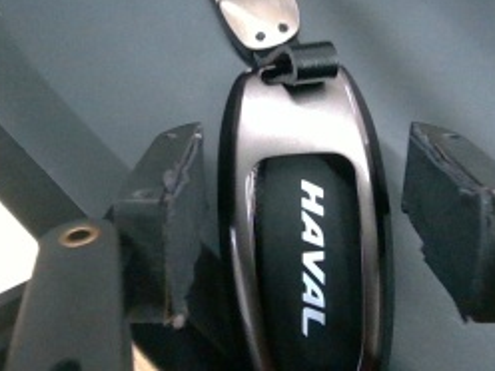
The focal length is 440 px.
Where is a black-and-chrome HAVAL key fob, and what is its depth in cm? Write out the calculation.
Position in the image: (302, 192)
Edges: (220, 205), (388, 205)
Apparent size = 388 - 220 = 168 px
True size ≈ 3.5 cm
Depth = focal length · true size / apparent size = 440 · 3.5 / 168 = 9.2 cm
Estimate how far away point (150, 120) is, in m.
0.12
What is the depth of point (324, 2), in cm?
12.6
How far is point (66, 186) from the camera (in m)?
0.12
